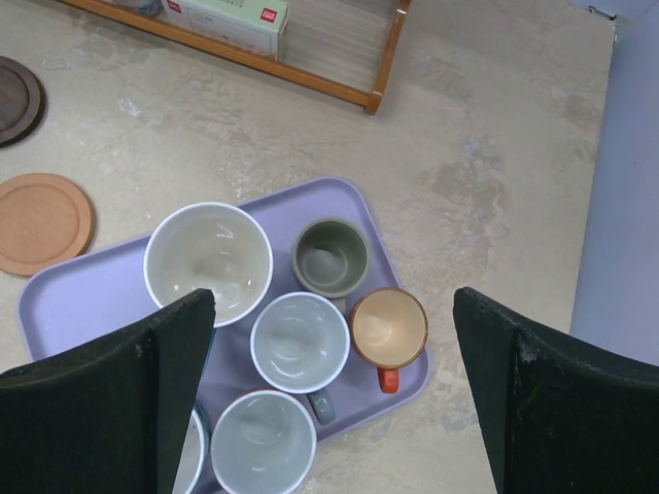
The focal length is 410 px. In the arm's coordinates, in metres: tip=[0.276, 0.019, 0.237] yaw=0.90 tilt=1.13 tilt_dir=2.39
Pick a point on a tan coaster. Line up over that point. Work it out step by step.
Tan coaster: at (46, 215)
Spot straight below the gripper: (295, 324)
Error right in the picture ≈ -0.215 m
Error up in the picture ≈ 0.090 m
Picture right, in the arm's axes = (cos(yaw), sin(yaw)) = (cos(0.90), sin(0.90)) = (0.622, 0.783)
Picture up, in the arm's axes = (-sin(yaw), cos(yaw)) = (-0.783, 0.622)
Move = error right × picture right + error up × picture up = -0.215 × (0.622, 0.783) + 0.090 × (-0.783, 0.622) = (-0.204, -0.112) m
New position = tip + move = (0.276, 0.019) + (-0.204, -0.112) = (0.072, -0.093) m
Length of the move = √((-0.204)² + (-0.112)²) = 0.233 m
Lined up to begin with (within 0.02 m)? 0.233 ≥ 0.02, so no
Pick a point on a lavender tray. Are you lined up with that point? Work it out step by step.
Lavender tray: at (85, 297)
Spot straight below the gripper: (295, 324)
Error right in the picture ≈ -0.176 m
Error up in the picture ≈ 0.021 m
Picture right, in the arm's axes = (cos(yaw), sin(yaw)) = (cos(0.90), sin(0.90)) = (0.622, 0.783)
Picture up, in the arm's axes = (-sin(yaw), cos(yaw)) = (-0.783, 0.622)
Move = error right × picture right + error up × picture up = -0.176 × (0.622, 0.783) + 0.021 × (-0.783, 0.622) = (-0.126, -0.125) m
New position = tip + move = (0.276, 0.019) + (-0.126, -0.125) = (0.150, -0.106) m
Length of the move = √((-0.126)² + (-0.125)²) = 0.177 m
Lined up (within 0.02 m)? 0.177 ≥ 0.02, so no
